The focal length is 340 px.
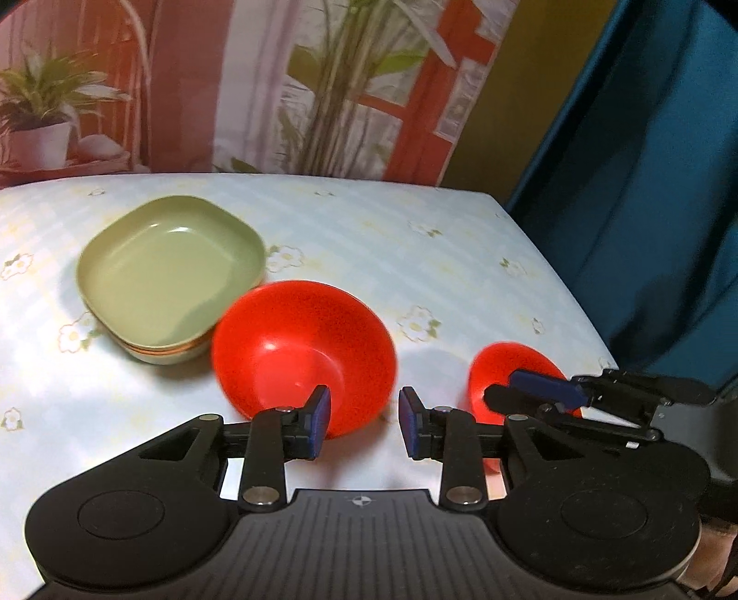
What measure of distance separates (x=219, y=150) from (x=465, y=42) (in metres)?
0.421

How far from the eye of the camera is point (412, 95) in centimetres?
45.5

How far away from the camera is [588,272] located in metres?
0.437

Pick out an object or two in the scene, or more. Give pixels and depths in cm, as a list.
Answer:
- tablecloth [461, 259]: 42.5 cm
- blue curtain [646, 231]: 32.7 cm
- red bowl [300, 351]: 26.2 cm

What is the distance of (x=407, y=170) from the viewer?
556 millimetres

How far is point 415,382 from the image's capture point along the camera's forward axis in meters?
0.284

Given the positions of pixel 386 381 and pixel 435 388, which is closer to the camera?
pixel 386 381

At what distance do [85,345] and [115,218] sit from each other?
0.571 ft

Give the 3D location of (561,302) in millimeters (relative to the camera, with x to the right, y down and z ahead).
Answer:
(283, -11, 433)

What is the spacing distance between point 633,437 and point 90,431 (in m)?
0.323

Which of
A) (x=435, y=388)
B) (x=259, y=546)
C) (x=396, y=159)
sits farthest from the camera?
(x=396, y=159)

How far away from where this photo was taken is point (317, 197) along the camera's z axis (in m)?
0.432

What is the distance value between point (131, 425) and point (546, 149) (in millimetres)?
812

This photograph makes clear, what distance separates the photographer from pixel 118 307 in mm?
230

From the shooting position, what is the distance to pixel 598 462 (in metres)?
0.060

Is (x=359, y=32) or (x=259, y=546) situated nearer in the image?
(x=259, y=546)

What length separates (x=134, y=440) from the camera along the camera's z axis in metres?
0.186

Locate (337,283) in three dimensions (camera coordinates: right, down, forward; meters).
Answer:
(-0.024, -0.026, 0.335)
